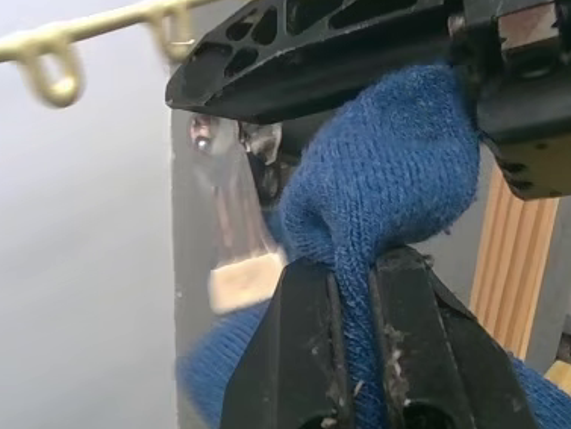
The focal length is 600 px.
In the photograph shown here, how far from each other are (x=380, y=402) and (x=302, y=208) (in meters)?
0.038

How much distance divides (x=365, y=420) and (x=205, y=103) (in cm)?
8.8

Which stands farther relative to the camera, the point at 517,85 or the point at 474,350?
the point at 517,85

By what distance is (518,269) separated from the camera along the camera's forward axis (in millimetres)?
396

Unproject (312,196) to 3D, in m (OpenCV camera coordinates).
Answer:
(0.005, -0.003, 0.099)

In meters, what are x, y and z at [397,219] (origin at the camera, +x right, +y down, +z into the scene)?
(0.018, 0.001, 0.093)

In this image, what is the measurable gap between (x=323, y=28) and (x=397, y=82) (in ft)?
0.082

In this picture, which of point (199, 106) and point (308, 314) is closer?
point (308, 314)

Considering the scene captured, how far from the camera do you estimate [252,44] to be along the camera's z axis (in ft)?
0.441

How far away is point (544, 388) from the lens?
7.9cm

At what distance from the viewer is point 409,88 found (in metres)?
0.103

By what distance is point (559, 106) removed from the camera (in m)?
0.100

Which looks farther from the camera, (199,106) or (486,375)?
(199,106)

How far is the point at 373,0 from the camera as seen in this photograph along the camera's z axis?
119 mm

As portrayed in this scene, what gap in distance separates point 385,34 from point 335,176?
0.037 metres

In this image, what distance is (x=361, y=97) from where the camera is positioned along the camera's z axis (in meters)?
0.106

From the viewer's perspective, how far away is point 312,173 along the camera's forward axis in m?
0.101
